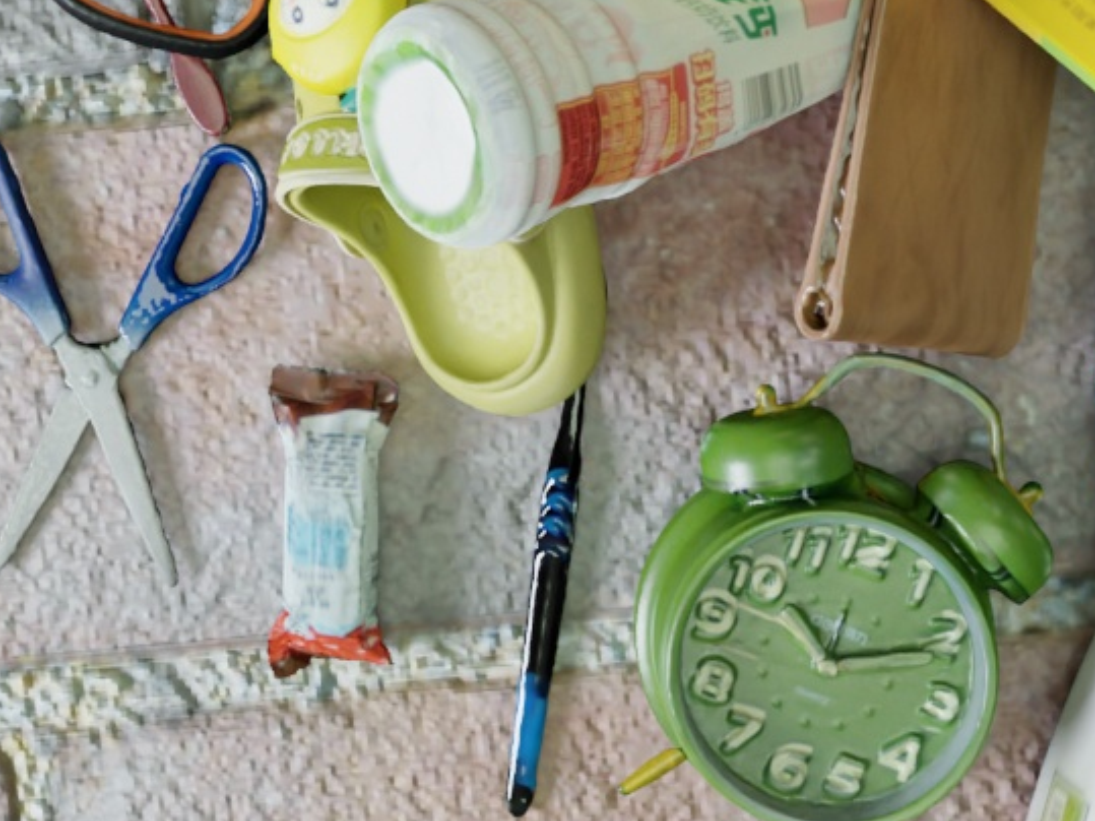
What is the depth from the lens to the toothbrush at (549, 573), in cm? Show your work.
Edges: (570, 392), (521, 816)
True span across the view ≈ 14.2 cm
Span in pixels = √((570 - 521)² + (816 - 392)²) = 427 px
Focal length ≈ 1860 px
Distance from the camera = focal length · true span / span in pixels = 1860 · 14.2 / 427 = 61.9 cm
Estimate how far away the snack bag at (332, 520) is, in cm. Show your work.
Edges: (333, 371), (332, 658)
True span across the view ≈ 9.5 cm
Span in pixels = √((333 - 332)² + (658 - 371)²) = 287 px
Distance from the camera = focal length · true span / span in pixels = 1860 · 9.5 / 287 = 61.6 cm
